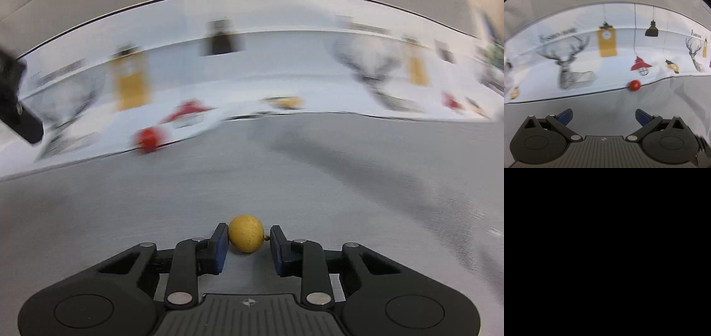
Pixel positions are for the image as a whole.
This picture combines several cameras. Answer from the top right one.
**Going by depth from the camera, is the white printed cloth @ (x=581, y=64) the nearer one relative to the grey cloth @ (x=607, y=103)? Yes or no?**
no

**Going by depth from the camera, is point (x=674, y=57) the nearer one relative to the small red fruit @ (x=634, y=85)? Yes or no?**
no

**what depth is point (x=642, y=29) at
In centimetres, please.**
26.5cm from the camera.

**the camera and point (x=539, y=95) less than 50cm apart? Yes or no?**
yes

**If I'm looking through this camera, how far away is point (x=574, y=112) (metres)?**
I'd say 0.232m.

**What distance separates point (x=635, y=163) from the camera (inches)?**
It's about 1.4in away.

